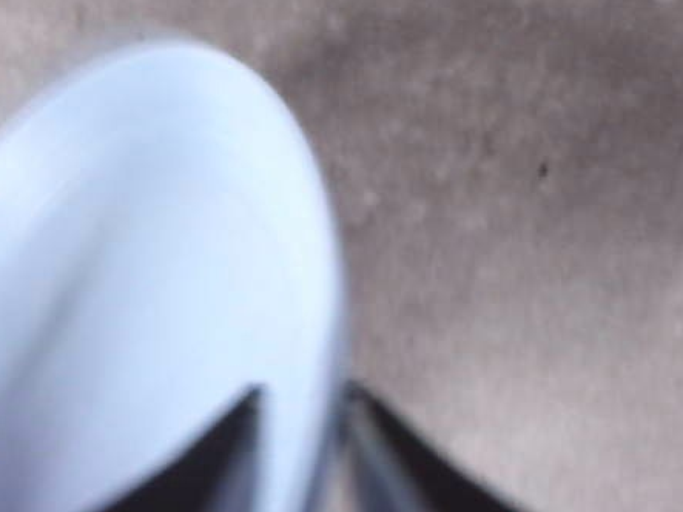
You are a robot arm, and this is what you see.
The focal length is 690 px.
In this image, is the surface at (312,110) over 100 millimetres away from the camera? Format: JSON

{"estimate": true}

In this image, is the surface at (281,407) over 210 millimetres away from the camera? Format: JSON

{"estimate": false}

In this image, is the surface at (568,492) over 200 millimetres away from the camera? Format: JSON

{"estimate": true}

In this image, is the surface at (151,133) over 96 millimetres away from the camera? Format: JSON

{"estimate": true}

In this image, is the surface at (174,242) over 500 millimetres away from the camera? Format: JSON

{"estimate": false}

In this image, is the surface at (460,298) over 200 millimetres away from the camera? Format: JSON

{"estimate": true}

